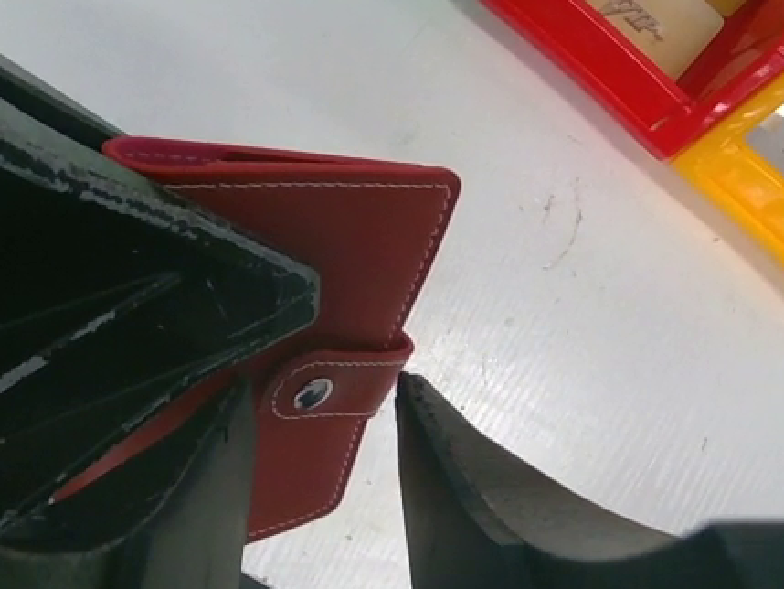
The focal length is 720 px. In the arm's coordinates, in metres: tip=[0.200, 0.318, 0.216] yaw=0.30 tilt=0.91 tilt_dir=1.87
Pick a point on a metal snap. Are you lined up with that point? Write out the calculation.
Metal snap: pixel (318, 388)
Spot straight below the gripper: (325, 386)
Offset right in the picture ≈ -0.002 m
Offset up in the picture ≈ 0.000 m
Picture right, in the arm's axes = (cos(yaw), sin(yaw)) = (cos(0.30), sin(0.30)) = (0.955, 0.296)
Picture up, in the arm's axes = (-sin(yaw), cos(yaw)) = (-0.296, 0.955)
Move = offset right · picture right + offset up · picture up = -0.002 · (0.955, 0.296) + 0.000 · (-0.296, 0.955) = (-0.002, -0.001) m
New position = tip + move = (0.200, 0.318) + (-0.002, -0.001) = (0.198, 0.317) m
Length of the move = √((-0.002)² + (-0.001)²) = 0.002 m
Lined up (within 0.02 m)? 0.002 < 0.02, so yes
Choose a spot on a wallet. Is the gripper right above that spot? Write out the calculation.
Wallet: pixel (362, 222)
Spot straight below the gripper: (325, 386)
Offset right in the picture ≈ 0.007 m
Offset up in the picture ≈ 0.034 m
Picture right, in the arm's axes = (cos(yaw), sin(yaw)) = (cos(0.30), sin(0.30)) = (0.955, 0.296)
Picture up, in the arm's axes = (-sin(yaw), cos(yaw)) = (-0.296, 0.955)
Move = offset right · picture right + offset up · picture up = 0.007 · (0.955, 0.296) + 0.034 · (-0.296, 0.955) = (-0.003, 0.035) m
New position = tip + move = (0.200, 0.318) + (-0.003, 0.035) = (0.197, 0.353) m
Length of the move = √((-0.003)² + 0.035²) = 0.035 m
Lined up (within 0.02 m)? 0.035 ≥ 0.02, so no
